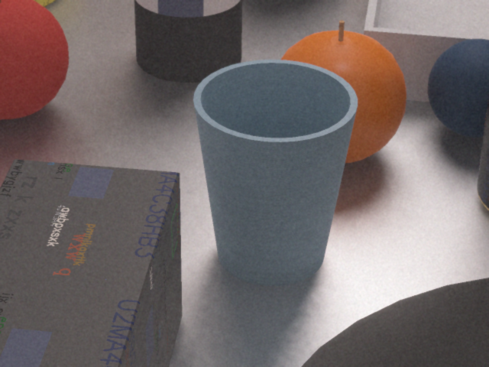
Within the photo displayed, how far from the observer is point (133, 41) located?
31.00 inches

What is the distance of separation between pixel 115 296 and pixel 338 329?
13.5 centimetres

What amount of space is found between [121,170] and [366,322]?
0.117 m

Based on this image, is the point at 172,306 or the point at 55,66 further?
the point at 55,66

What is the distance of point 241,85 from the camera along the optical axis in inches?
23.61

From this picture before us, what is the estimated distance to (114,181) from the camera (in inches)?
20.89

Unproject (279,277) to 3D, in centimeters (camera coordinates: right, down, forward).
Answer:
(1.5, 4.1, 59.4)

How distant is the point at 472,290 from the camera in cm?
57.2

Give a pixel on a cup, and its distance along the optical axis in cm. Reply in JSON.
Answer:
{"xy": [273, 176], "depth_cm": 55.6}

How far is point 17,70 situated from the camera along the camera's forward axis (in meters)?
0.676

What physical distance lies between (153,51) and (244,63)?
15.6cm

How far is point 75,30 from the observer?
798 mm

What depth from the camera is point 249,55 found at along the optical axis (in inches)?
30.51

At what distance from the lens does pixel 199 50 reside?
73.8 centimetres

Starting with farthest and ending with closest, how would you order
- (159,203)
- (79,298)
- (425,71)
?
1. (425,71)
2. (159,203)
3. (79,298)

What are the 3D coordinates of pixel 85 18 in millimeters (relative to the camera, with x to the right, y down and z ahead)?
(-95, -98, 811)

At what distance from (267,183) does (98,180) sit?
7.2 cm

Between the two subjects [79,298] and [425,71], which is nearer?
[79,298]
